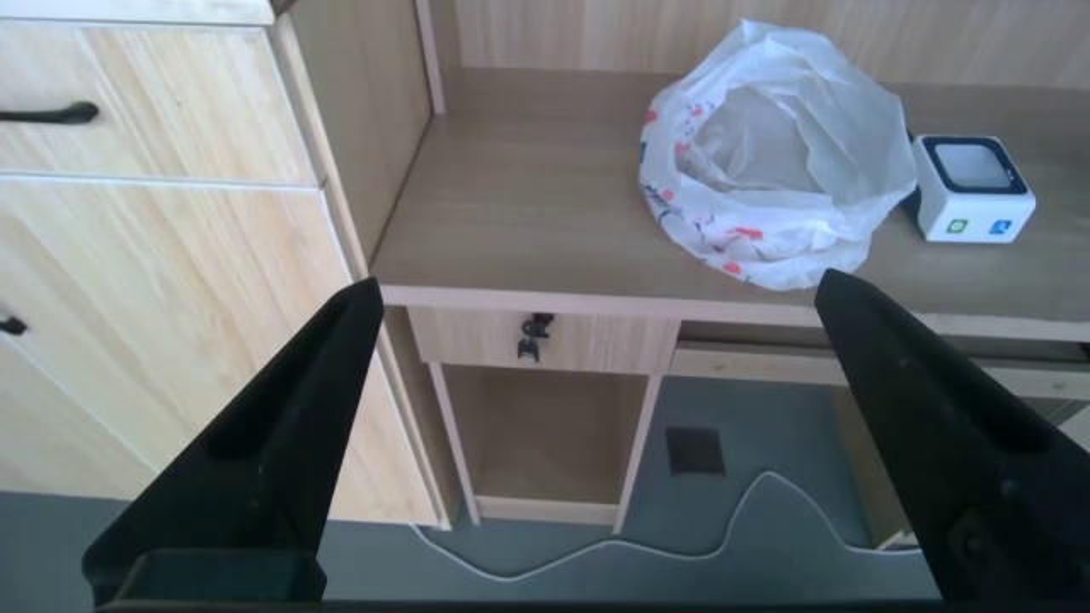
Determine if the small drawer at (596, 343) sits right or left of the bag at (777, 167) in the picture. Left
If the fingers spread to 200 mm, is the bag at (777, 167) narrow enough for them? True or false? False
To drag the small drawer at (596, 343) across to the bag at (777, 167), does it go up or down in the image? Up
